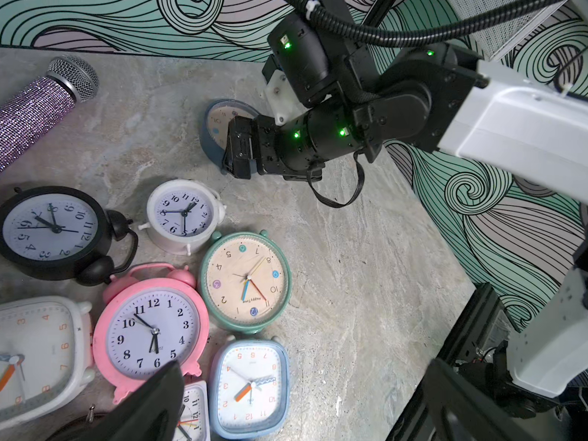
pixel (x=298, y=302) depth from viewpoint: 0.390 metres
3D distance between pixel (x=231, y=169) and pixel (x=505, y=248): 0.694 metres
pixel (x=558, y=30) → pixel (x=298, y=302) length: 0.666 metres
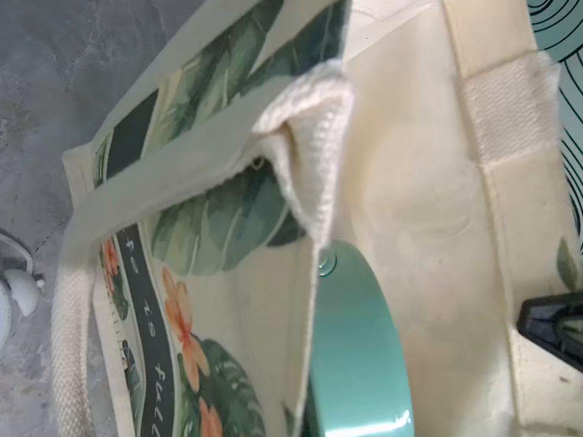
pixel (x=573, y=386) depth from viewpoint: 0.182 metres
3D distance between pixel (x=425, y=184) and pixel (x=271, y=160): 0.157 metres
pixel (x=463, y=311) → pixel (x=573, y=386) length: 0.052 metres
